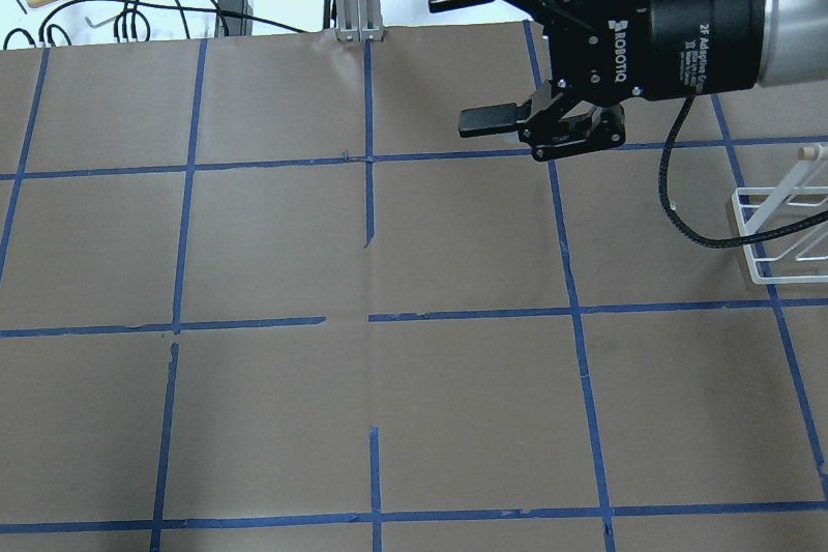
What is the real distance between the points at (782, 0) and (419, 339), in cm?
55.5
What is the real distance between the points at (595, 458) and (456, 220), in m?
0.34
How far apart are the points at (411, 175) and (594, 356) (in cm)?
33.5
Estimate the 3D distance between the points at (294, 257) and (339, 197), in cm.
10.5
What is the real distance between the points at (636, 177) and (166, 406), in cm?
66.7
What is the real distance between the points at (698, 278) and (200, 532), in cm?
65.8
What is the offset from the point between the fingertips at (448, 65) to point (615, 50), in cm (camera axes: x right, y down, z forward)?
9.0, 0.6, -4.2
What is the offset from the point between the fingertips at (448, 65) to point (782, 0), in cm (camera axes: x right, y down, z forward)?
15.3, 0.3, -9.7
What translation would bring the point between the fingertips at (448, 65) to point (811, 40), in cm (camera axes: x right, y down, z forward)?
17.1, 2.1, -9.1
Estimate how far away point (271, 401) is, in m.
0.84
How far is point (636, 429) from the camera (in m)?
0.81
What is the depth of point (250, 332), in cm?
88.2
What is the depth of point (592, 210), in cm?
93.2
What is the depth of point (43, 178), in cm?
99.6
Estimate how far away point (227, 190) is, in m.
0.98
